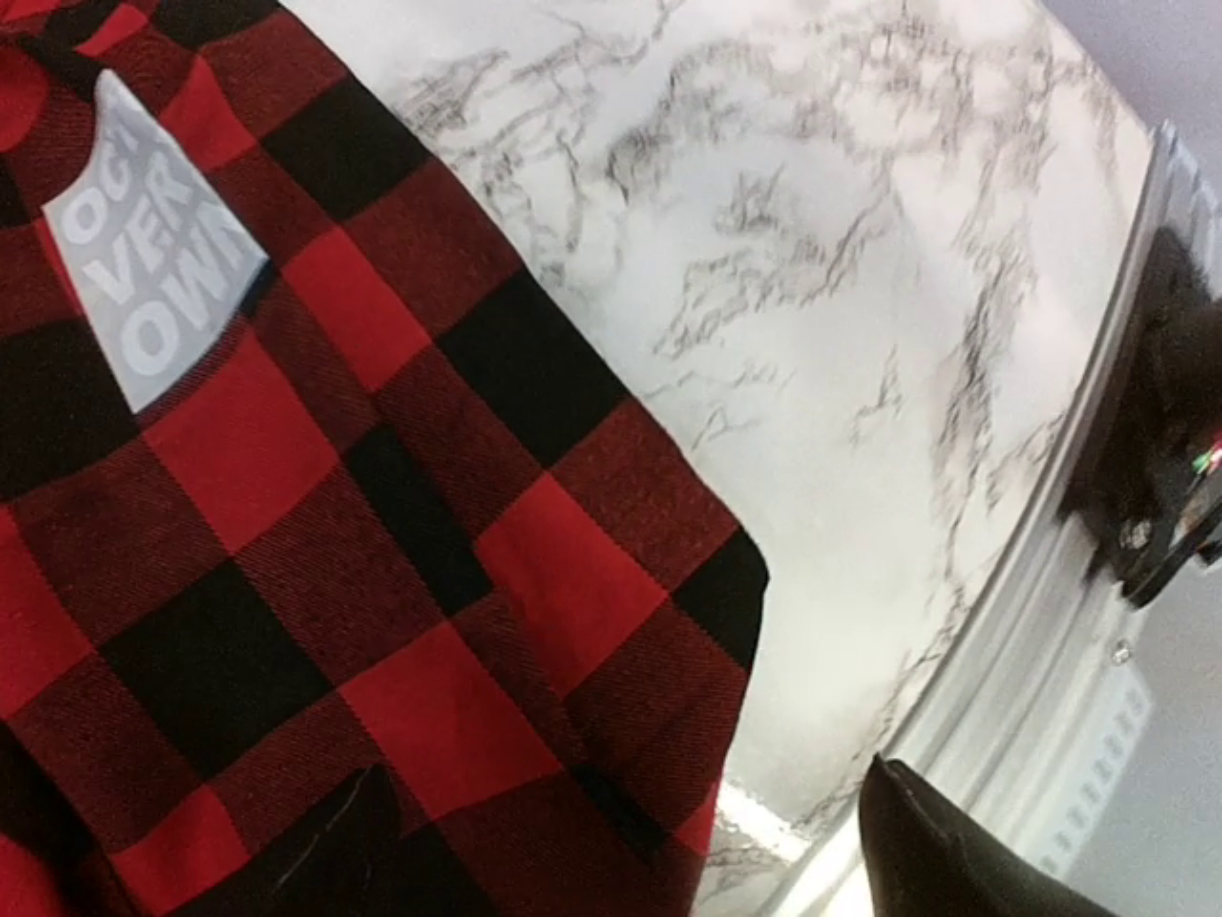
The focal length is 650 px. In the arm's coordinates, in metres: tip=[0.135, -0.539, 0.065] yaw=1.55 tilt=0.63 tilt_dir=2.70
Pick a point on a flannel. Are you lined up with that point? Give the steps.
Flannel: pixel (379, 619)
Where the gripper would land if lowered vertically: (580, 745)
Error right in the picture: about -0.042 m
Error up in the picture: about 0.028 m
Picture right, in the arm's axes = (cos(yaw), sin(yaw)) = (cos(1.55), sin(1.55)) = (0.021, 1.000)
Picture up, in the arm's axes = (-sin(yaw), cos(yaw)) = (-1.000, 0.021)
Move = error right * picture right + error up * picture up = -0.042 * (0.021, 1.000) + 0.028 * (-1.000, 0.021) = (-0.029, -0.041) m
Goal = tip + move = (0.135, -0.539) + (-0.029, -0.041) = (0.106, -0.580) m
Length of the move = sqrt((-0.029)^2 + (-0.041)^2) = 0.050 m
Lined up (within 0.02 m)? 0.050 >= 0.02, so no
